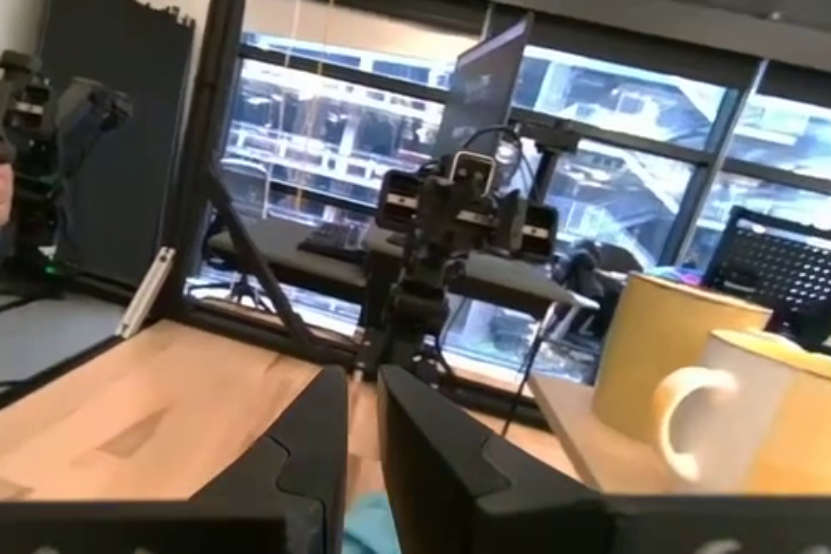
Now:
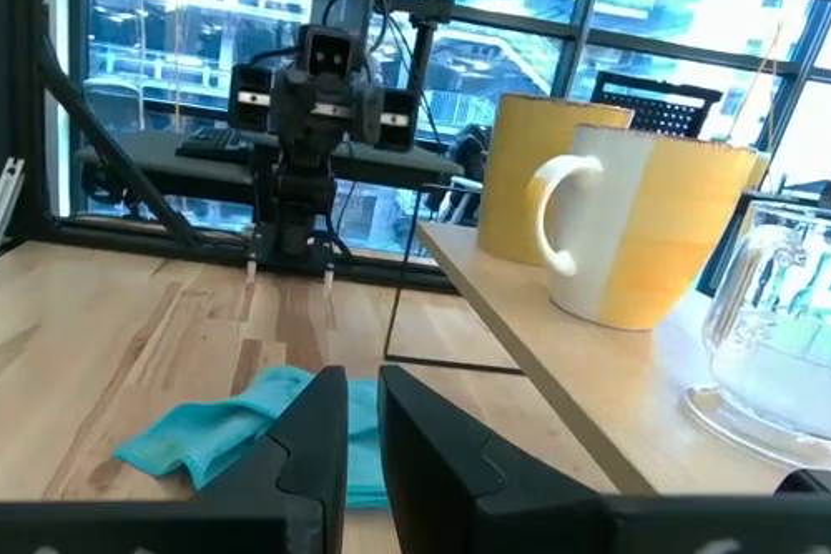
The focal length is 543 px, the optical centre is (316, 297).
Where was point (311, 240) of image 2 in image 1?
[418, 358]
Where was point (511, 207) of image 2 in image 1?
[631, 383]
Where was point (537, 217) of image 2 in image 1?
[662, 422]
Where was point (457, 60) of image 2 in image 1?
[576, 168]
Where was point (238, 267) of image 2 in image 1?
[344, 372]
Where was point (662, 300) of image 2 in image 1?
hidden
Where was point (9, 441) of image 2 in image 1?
hidden
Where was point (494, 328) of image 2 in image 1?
hidden
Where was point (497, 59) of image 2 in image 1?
[620, 171]
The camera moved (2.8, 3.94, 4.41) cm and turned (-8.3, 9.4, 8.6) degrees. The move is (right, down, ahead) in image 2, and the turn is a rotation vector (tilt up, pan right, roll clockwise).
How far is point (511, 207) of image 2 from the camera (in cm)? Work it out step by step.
Match in image 1: (631, 383)
Lens distortion: small
Corrected for the turn = (631, 383) rotated by (8.3, -9.4, -8.6) degrees = (523, 263)
Disparity in y = 263 − 207 = 56 px
Pixels from centre = 263 − 297 = -34 px
Depth = (focal length × move down − pixels from centre × move ahead) / disparity = (543 × 3.94 − (-34) × 4.41) / 56 = (2139.42 − (-149.94)) / 56 = 2289.36 / 56 = 40.9 cm
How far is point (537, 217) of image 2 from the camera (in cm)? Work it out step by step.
Match in image 1: (662, 422)
Lens distortion: small
Corrected for the turn = (662, 422) rotated by (8.3, -9.4, -8.6) degrees = (551, 293)
Disparity in y = 293 − 217 = 76 px
Pixels from centre = 293 − 297 = -4 px
Depth = (focal length × move down − pixels from centre × move ahead) / disparity = (543 × 3.94 − (-4) × 4.41) / 76 = (2139.42 − (-17.64)) / 76 = 2157.06 / 76 = 28.4 cm
